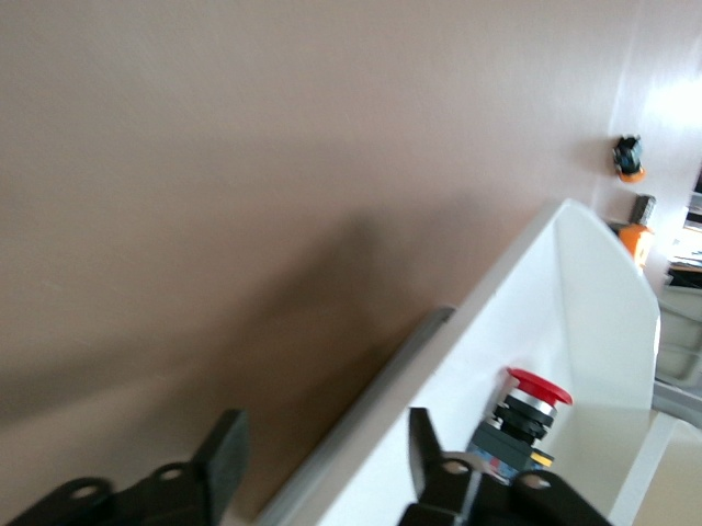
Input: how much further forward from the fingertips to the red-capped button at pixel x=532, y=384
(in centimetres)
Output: 9.4 centimetres
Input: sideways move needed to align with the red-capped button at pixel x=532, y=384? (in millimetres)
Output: right: 119 millimetres
